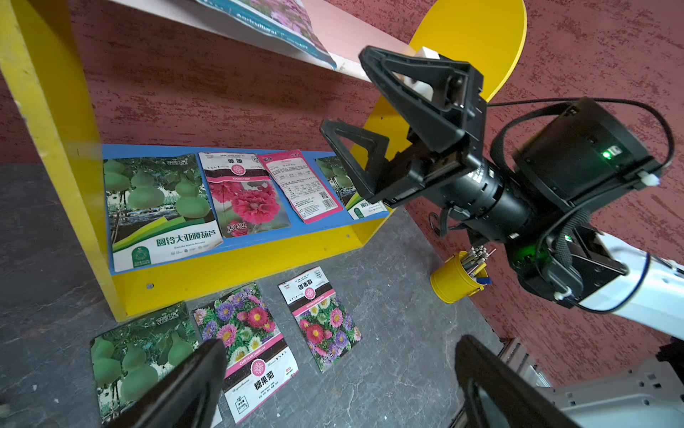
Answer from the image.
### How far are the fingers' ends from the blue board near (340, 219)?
15.3 in in a straight line.

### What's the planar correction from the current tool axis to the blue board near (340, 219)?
Move 0.1 in to the right and 5.5 in down.

